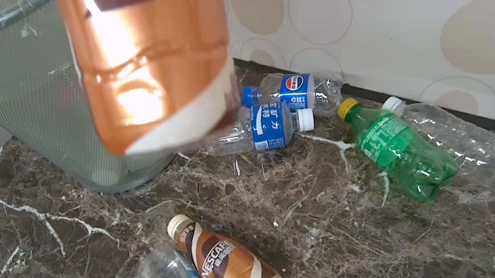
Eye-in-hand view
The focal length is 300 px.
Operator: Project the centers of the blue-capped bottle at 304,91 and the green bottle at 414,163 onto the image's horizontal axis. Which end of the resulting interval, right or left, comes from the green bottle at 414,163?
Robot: Right.
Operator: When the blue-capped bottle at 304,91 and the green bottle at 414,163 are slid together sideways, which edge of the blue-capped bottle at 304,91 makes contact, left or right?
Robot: Right.
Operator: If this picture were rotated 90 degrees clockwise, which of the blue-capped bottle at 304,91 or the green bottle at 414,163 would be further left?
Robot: The green bottle.
